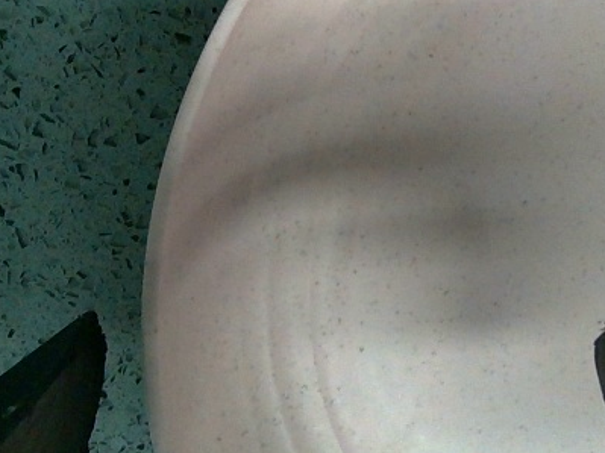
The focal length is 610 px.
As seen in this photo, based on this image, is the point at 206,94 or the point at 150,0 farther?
the point at 150,0

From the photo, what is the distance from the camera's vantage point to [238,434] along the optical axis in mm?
116

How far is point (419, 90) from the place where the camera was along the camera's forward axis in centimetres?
12.9

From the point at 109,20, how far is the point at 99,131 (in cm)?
2.3

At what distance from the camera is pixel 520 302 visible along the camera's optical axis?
135 mm

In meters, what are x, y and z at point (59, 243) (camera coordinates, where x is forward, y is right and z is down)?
(0.124, -0.050, 0.003)

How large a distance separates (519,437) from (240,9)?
0.11 m

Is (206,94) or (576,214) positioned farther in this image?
(576,214)

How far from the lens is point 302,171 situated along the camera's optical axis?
4.99 inches

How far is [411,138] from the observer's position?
0.425 feet

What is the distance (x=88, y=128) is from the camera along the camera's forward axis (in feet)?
0.40

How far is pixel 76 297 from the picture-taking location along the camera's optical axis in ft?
0.41

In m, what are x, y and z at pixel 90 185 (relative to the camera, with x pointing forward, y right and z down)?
(0.123, -0.044, -0.008)

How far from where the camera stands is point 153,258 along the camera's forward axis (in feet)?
0.32

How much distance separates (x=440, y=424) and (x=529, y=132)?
0.220ft

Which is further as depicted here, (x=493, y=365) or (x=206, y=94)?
(x=493, y=365)

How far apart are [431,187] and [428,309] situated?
1.05 inches

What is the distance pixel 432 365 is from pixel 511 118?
0.06 meters

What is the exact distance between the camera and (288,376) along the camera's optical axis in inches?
4.93

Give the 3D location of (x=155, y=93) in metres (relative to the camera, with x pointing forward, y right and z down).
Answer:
(0.123, -0.030, -0.027)

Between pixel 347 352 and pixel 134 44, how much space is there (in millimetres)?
78
